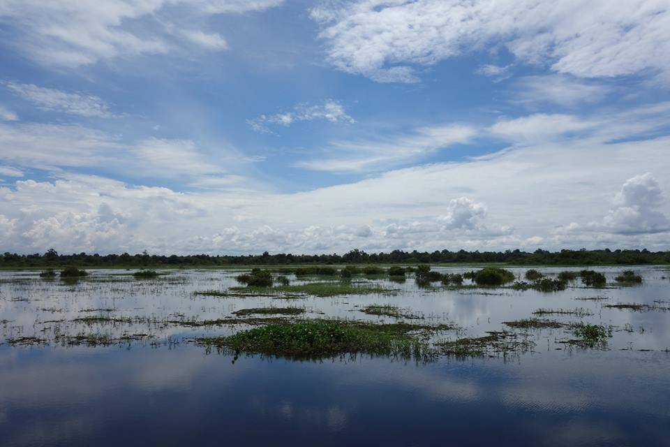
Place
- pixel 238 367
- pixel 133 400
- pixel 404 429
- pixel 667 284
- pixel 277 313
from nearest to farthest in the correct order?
pixel 404 429 < pixel 133 400 < pixel 238 367 < pixel 277 313 < pixel 667 284

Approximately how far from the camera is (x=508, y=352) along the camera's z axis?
582 inches

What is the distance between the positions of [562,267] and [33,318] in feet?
257

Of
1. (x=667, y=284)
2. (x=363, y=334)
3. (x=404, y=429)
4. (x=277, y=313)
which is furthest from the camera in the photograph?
(x=667, y=284)

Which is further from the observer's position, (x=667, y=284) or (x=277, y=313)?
(x=667, y=284)

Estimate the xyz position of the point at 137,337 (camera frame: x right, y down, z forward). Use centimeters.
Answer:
(-785, 453, 1758)

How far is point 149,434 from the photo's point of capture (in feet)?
29.5

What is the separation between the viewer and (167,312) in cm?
2412

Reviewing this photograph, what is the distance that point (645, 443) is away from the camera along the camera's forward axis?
27.9 feet

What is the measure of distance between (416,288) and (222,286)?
1745 cm

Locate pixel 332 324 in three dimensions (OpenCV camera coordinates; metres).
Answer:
(-0.10, 3.95, 17.33)

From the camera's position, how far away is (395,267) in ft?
185

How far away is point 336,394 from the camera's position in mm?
11195

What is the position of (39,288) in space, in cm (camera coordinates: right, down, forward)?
(-2530, 553, 3791)

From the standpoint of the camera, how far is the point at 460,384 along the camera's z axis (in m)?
11.7

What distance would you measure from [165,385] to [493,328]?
13.3m

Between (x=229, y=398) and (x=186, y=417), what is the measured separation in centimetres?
133

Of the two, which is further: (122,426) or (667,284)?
(667,284)

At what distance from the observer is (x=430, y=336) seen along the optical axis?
56.4ft

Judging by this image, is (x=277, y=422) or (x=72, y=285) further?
(x=72, y=285)

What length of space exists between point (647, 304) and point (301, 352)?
22935mm

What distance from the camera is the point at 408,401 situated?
10.7 metres

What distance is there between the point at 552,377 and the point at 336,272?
48634 millimetres
